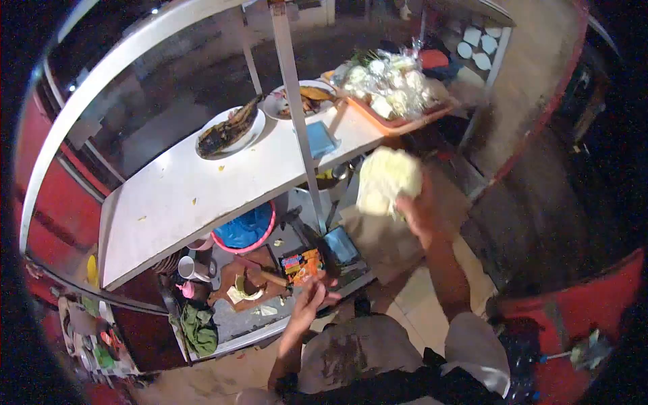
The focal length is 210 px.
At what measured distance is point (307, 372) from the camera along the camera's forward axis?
0.291 metres

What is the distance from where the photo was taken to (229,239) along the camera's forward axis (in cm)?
58.5

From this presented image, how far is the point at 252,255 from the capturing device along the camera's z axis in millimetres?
663

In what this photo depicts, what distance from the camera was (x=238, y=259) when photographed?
0.654 m

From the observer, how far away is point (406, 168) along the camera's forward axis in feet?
1.035

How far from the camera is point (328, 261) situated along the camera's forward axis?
2.085ft

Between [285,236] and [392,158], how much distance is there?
0.510 meters

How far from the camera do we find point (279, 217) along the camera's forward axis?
0.752 metres

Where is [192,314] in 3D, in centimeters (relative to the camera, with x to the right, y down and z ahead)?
(-47.7, 40.1, 50.0)

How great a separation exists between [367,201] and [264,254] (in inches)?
19.80

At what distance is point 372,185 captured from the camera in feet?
0.982

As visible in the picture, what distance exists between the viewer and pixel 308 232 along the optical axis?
70.4cm

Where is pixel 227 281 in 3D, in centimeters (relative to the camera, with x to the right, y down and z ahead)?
(-36.1, 29.4, 60.2)

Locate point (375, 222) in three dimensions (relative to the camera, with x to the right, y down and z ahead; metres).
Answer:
(0.145, 0.091, 0.704)

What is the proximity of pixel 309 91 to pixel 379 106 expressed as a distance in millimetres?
189

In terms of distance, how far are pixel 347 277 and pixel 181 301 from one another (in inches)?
23.06
